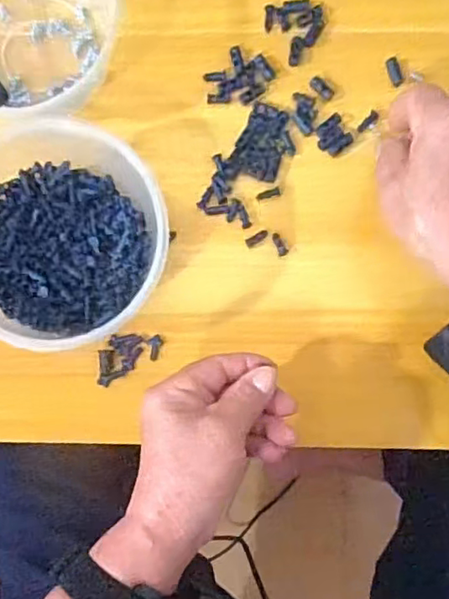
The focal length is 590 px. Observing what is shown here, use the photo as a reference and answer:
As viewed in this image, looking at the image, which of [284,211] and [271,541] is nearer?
[284,211]

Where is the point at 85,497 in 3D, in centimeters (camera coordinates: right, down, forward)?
(-10.2, 14.3, 40.7)

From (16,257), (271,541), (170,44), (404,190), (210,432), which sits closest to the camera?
(210,432)

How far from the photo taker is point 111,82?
456mm

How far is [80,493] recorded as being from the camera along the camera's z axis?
16.08 inches

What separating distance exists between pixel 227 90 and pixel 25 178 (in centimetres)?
15.4

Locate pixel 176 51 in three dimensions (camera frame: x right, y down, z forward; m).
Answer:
(-0.035, -0.170, 0.464)

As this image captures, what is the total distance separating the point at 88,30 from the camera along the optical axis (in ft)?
1.530

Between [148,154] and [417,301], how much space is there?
212 mm

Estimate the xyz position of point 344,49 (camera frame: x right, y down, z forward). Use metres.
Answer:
(0.082, -0.168, 0.459)

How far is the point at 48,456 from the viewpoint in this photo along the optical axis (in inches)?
16.37

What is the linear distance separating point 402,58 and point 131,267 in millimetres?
238

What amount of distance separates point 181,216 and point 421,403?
0.700 feet

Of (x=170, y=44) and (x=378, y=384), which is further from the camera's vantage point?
(x=170, y=44)

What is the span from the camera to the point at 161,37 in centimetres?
46.5

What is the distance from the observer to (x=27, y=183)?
419mm

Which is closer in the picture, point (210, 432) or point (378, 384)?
point (210, 432)

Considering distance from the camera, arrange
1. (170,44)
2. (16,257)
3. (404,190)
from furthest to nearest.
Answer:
(170,44), (16,257), (404,190)

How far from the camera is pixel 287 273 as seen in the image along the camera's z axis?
17.00 inches

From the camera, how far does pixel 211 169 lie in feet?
1.457

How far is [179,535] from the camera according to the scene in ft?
0.989

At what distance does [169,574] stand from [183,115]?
314 millimetres

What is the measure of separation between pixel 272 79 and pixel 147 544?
1.081ft
